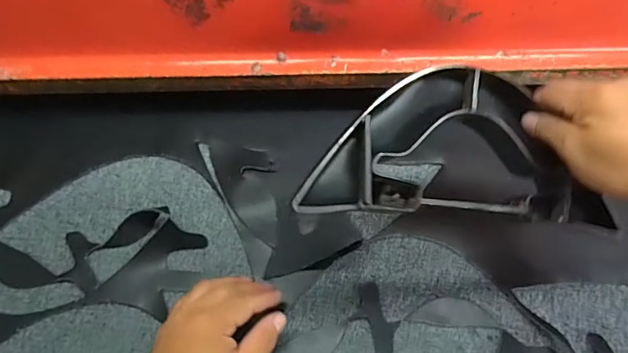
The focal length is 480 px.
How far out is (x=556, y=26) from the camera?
46.7 centimetres

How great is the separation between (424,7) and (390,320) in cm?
29.2

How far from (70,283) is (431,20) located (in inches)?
16.71

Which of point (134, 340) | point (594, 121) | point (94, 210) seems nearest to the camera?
point (594, 121)

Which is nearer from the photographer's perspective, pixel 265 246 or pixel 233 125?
pixel 265 246

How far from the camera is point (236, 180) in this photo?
50.6 centimetres

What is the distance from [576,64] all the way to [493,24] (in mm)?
103

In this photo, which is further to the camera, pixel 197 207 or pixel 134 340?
pixel 197 207

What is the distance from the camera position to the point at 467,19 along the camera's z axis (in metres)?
0.460

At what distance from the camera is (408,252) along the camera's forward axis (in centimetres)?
46.5

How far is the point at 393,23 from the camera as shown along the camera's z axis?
465 millimetres

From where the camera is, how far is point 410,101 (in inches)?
14.08

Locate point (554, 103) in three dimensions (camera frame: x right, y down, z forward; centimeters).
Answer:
(17.9, -5.4, 35.2)

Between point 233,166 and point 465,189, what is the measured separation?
0.819 ft

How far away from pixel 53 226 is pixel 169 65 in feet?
0.653

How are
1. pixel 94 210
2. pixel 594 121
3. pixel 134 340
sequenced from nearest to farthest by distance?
1. pixel 594 121
2. pixel 134 340
3. pixel 94 210

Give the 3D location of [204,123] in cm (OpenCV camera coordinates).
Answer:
(-12.2, -6.0, 53.6)

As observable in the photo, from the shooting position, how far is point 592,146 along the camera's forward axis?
12.48 inches

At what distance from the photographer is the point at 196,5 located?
447 mm

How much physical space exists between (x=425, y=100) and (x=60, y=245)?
37.3cm

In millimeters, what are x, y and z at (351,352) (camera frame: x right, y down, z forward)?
(33, 153, 420)

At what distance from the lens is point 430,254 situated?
46.4cm

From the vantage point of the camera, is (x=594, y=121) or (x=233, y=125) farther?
(x=233, y=125)
